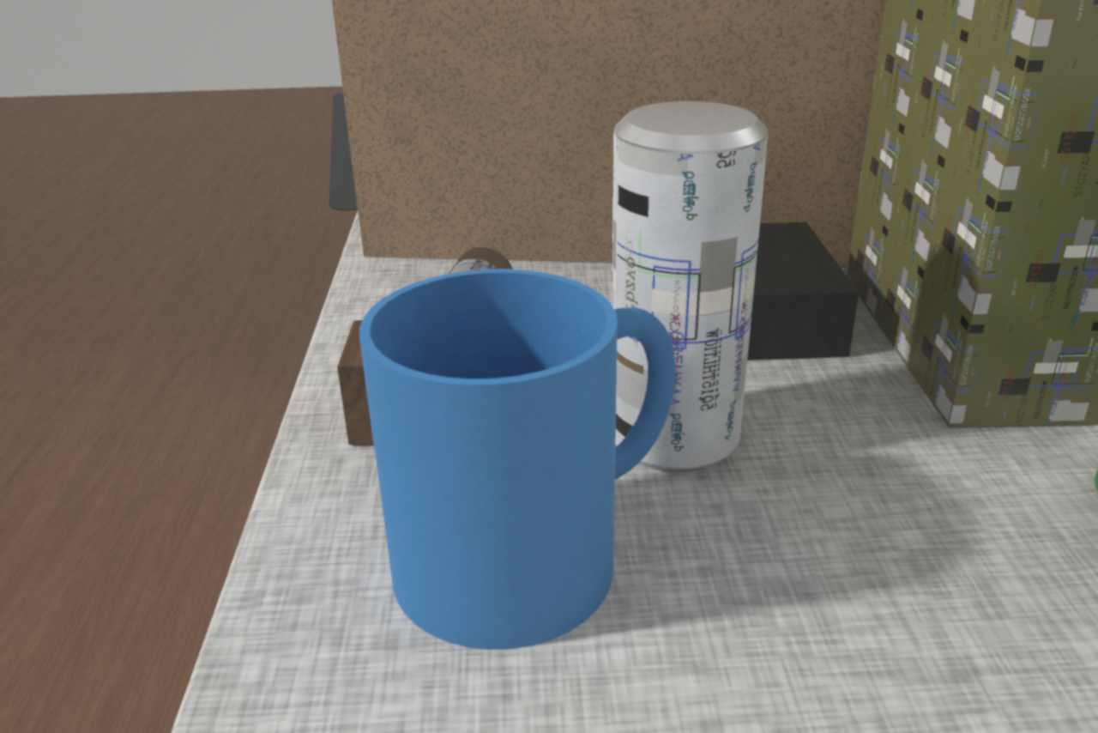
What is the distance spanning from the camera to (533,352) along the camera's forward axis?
0.33 metres

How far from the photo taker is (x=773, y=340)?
17.68 inches

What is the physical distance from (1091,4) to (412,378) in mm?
258

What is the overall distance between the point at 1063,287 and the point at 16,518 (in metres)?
2.01

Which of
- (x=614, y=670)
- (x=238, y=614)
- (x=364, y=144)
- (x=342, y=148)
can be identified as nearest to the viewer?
(x=614, y=670)

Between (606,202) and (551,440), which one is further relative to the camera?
(606,202)

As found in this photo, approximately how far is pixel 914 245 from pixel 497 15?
9.49 inches

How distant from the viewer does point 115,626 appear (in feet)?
5.36

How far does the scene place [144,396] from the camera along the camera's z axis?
2.31 metres

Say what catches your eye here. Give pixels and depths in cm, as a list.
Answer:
- box (799, 297): 43.9 cm

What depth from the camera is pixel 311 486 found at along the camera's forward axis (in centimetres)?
37.4

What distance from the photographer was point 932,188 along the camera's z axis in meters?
0.41

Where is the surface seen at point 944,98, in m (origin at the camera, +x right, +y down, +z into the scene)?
(0.164, -0.111, 0.396)

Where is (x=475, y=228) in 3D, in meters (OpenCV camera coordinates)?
(-0.043, -0.080, 0.559)

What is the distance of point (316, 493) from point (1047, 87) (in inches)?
11.93

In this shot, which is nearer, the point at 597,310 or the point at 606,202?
the point at 597,310

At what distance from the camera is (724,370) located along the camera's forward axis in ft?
1.16

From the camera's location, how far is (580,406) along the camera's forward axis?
0.873ft
